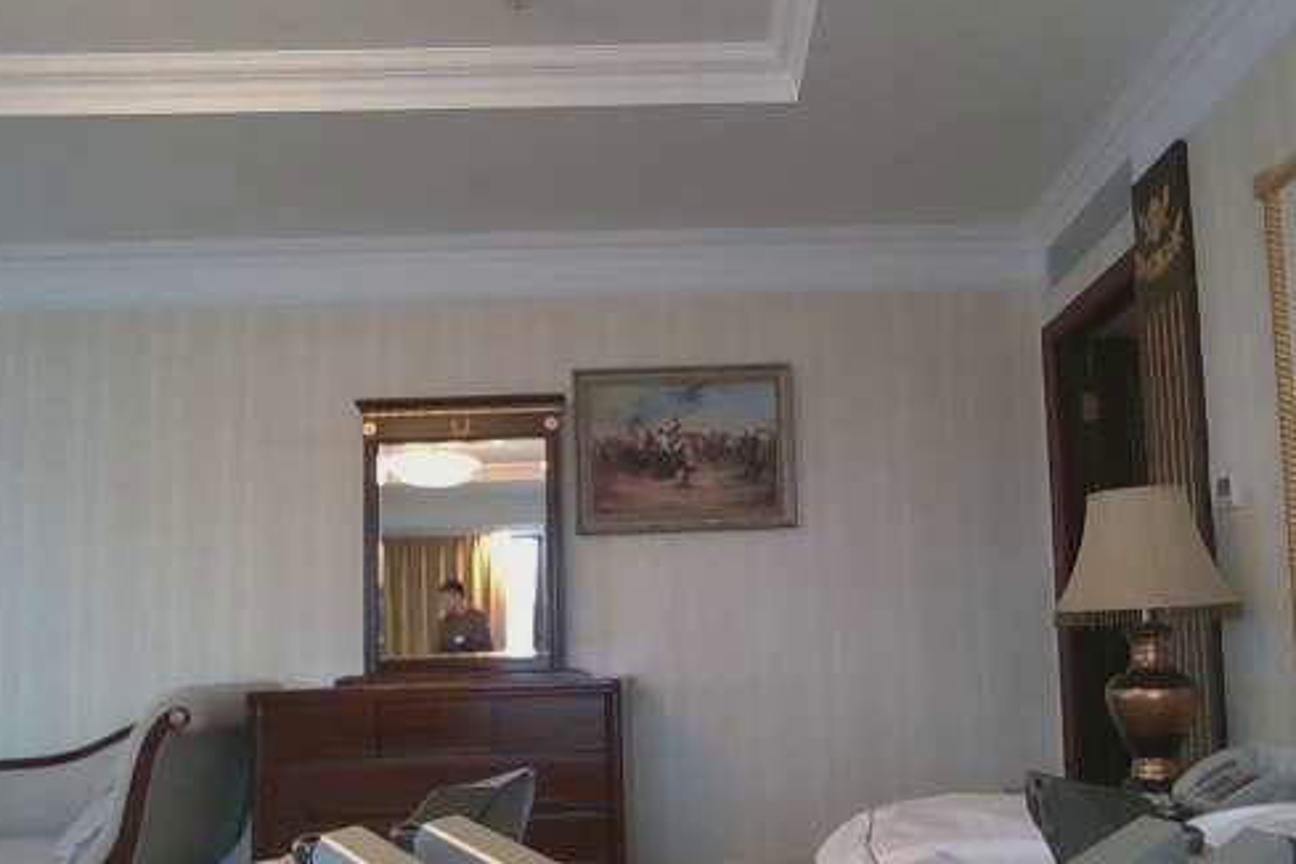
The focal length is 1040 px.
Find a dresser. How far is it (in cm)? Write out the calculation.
Location: (353, 751)
Edges: (255, 767), (621, 767)
Size in the image = 621 − 255 = 366 px
True size ≈ 112.4 cm
Depth = focal length × true size / size in the image = 1040 × 112.4 / 366 = 319.4 cm
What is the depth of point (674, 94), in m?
2.852
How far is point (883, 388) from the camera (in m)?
3.828
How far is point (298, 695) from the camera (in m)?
3.209
